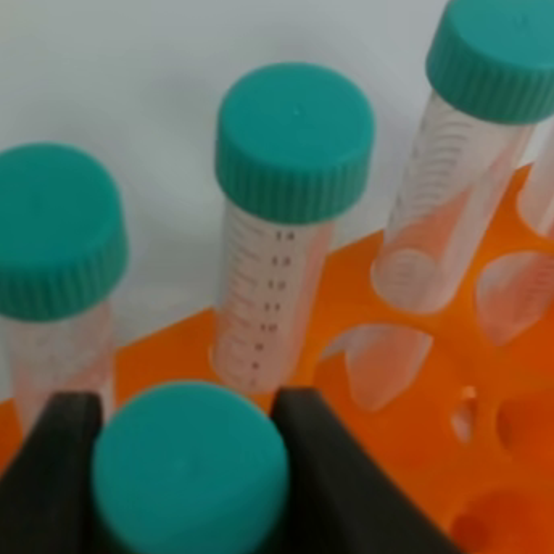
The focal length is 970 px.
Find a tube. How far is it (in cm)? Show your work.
Position in the image: (187, 483)
Edge pixels: (92, 492), (289, 492)
Apparent size = 289 - 92 = 197 px
Real size ≈ 1.9 cm
Distance from the camera = focal length * real size / apparent size = 970 * 1.9 / 197 = 9.4 cm
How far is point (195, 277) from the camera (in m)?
0.297
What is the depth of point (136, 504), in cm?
9.4
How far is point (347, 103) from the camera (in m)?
0.152
